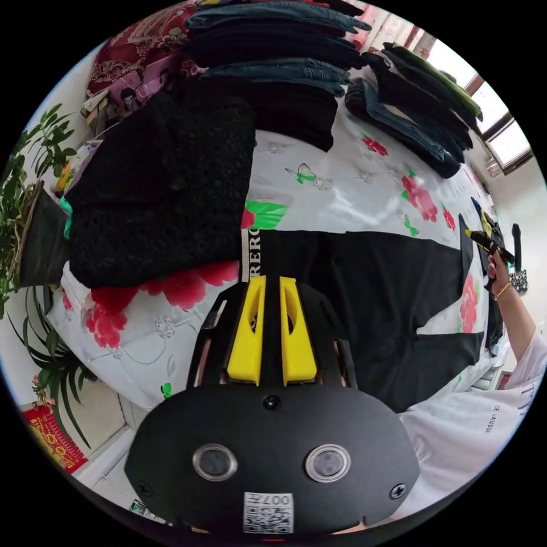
1. Range to the surface at (359, 213) (centimetres)? Answer in JSON.
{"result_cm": 26.7}
2. Range to the surface at (278, 180) (centimetres)? Answer in JSON.
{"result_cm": 25.9}
3. Range to the surface at (264, 175) (centimetres)? Answer in JSON.
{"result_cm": 25.7}
4. Range to the surface at (282, 186) (centimetres)? Answer in JSON.
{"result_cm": 25.7}
5. Range to the surface at (143, 313) (centimetres)? Answer in JSON.
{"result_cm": 20.6}
6. Range to the surface at (212, 240) (centimetres)? Answer in JSON.
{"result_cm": 18.3}
7. How far into the scene is the surface at (335, 149), counting from the camera (centimetres)? Answer in JSON.
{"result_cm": 29.1}
